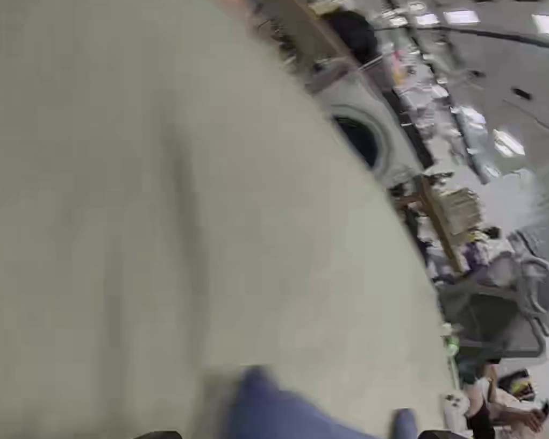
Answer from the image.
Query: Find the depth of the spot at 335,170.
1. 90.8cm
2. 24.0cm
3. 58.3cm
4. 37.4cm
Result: 3. 58.3cm
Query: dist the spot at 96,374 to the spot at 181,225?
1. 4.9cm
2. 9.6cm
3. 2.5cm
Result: 2. 9.6cm
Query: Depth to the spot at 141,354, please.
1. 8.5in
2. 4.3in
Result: 2. 4.3in
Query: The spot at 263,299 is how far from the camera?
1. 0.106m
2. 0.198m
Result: 2. 0.198m
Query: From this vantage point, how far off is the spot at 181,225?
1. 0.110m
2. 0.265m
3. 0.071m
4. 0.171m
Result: 4. 0.171m
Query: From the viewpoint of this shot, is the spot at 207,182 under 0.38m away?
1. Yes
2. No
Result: 1. Yes
